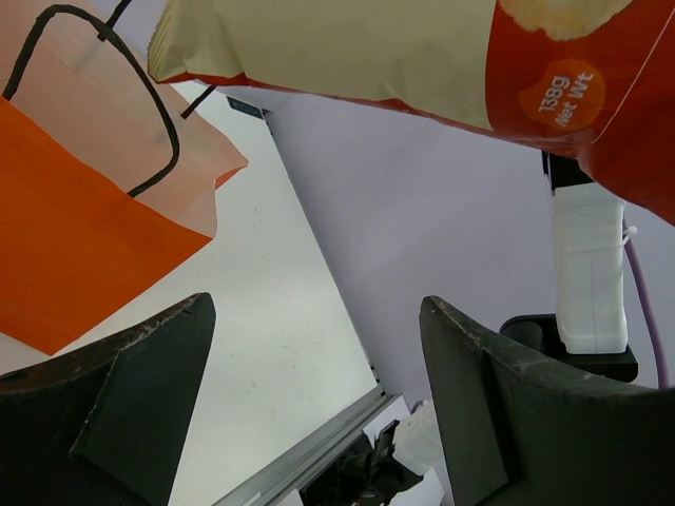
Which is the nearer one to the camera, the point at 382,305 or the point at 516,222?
the point at 516,222

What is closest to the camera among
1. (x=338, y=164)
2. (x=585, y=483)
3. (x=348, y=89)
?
(x=585, y=483)

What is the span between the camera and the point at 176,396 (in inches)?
4.57

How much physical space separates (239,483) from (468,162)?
67.2 cm

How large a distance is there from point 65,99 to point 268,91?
0.68 m

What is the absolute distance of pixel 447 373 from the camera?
0.11m

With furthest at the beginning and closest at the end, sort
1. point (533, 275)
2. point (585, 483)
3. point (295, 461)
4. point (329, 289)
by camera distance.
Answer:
point (329, 289)
point (533, 275)
point (295, 461)
point (585, 483)

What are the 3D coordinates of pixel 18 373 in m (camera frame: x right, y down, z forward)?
(-0.058, 0.022, 0.077)

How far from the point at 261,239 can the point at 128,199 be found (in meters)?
0.52

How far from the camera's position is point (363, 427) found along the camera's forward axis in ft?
2.46

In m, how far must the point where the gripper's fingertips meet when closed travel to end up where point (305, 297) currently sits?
0.66

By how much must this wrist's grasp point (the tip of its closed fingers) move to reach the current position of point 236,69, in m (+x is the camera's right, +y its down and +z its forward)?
(-0.038, -0.105, 0.043)

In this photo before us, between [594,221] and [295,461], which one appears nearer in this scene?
[594,221]

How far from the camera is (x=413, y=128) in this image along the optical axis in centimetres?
86.0

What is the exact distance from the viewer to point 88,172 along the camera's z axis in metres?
0.24

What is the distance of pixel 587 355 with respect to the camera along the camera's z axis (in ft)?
1.34

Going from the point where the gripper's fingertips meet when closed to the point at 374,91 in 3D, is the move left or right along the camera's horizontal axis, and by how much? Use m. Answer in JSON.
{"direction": "right", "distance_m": 0.025}

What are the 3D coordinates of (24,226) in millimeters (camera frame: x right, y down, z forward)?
(-207, -21, 279)

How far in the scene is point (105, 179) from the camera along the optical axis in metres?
0.24

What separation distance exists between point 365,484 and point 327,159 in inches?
26.38

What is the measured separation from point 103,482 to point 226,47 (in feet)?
0.57

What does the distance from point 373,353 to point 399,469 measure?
0.36 metres

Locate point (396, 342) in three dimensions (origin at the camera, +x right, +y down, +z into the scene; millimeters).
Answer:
(144, 185, 901)

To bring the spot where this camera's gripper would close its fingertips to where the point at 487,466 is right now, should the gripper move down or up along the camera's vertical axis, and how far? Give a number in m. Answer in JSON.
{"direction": "down", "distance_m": 0.027}

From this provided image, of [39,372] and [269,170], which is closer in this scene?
[39,372]

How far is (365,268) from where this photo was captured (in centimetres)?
92.9

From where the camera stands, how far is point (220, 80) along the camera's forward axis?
19.8cm
